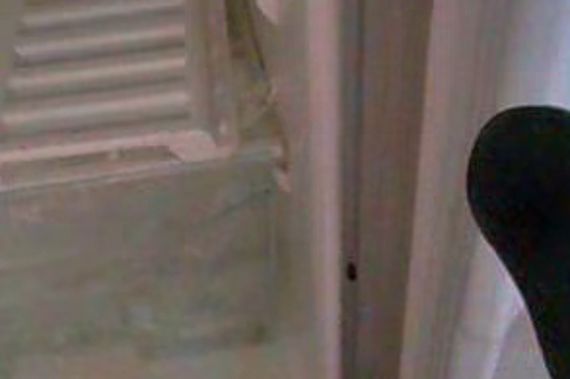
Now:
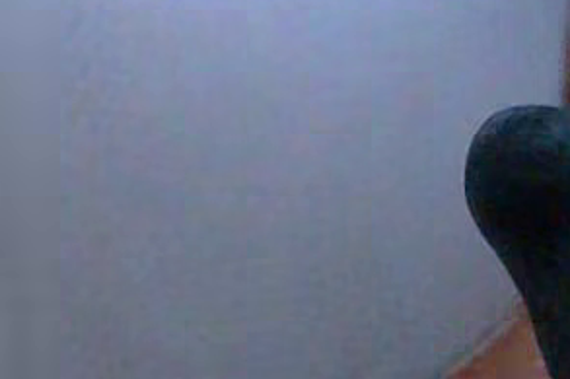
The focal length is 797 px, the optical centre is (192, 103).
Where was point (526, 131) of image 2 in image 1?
on the gripper
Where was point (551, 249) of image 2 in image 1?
on the gripper
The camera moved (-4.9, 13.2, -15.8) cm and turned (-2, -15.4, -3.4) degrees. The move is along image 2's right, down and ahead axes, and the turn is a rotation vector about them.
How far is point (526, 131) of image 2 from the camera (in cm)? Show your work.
Same point in image 1: it moves with the camera, so can't triangulate
Depth by eye ≈ 9.7 cm
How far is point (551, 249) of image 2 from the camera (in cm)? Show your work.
Same point in image 1: it moves with the camera, so can't triangulate
Depth by eye ≈ 8.6 cm
